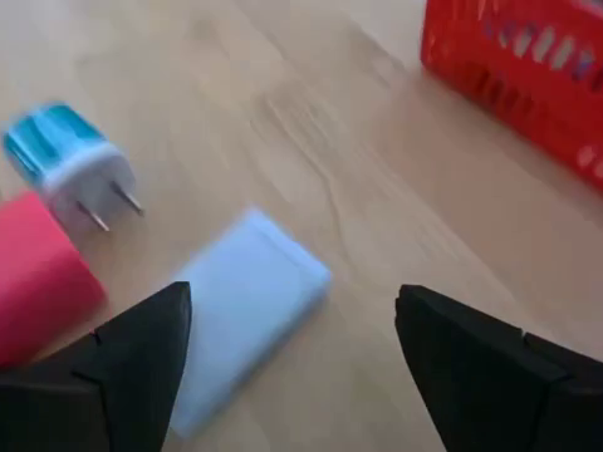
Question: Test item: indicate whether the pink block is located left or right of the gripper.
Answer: left

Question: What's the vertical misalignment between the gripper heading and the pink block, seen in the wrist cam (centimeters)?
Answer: 0.8 up

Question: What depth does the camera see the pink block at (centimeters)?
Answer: 10.0

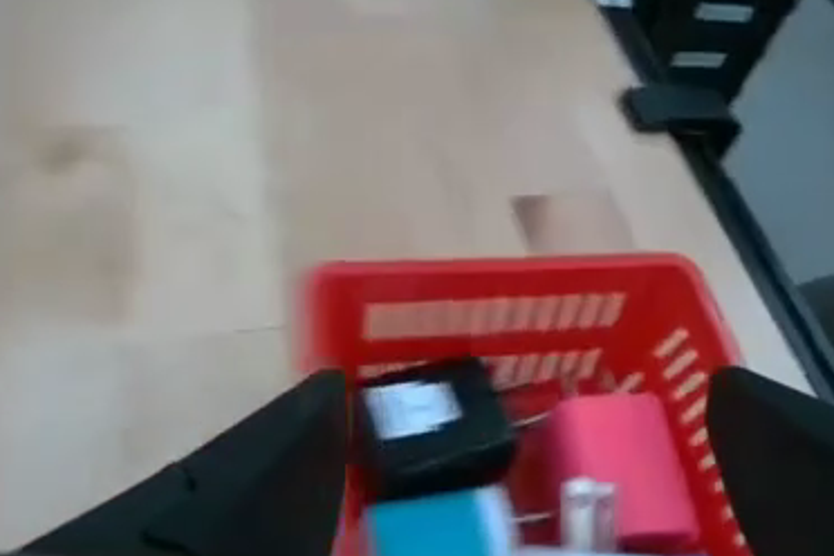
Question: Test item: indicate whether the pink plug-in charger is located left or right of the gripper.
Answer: right

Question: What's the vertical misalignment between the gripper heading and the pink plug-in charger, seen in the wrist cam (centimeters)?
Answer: 5.1 down

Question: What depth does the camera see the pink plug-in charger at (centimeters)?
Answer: 18.9

